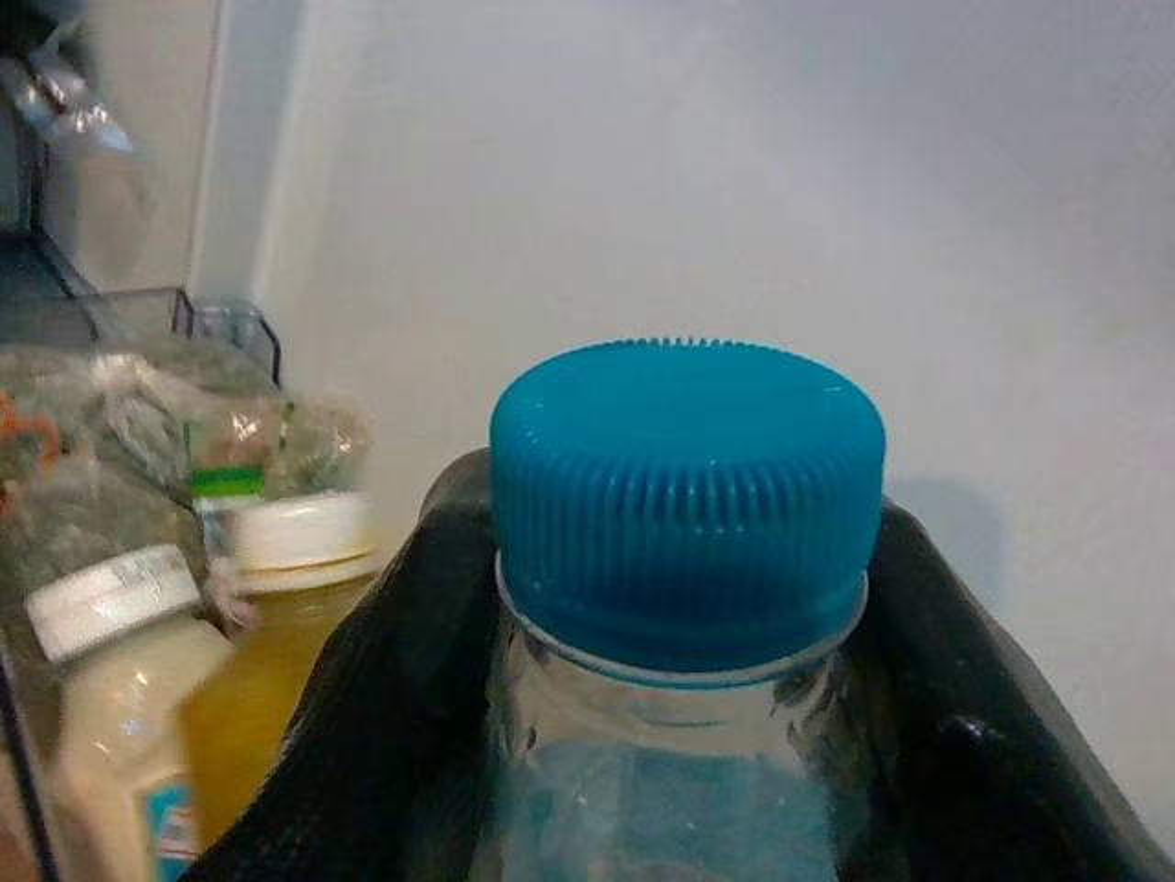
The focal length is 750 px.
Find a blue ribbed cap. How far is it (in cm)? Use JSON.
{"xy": [687, 487], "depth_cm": 5.6}
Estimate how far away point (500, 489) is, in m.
0.064
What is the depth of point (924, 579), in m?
0.067
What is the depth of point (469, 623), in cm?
6.3
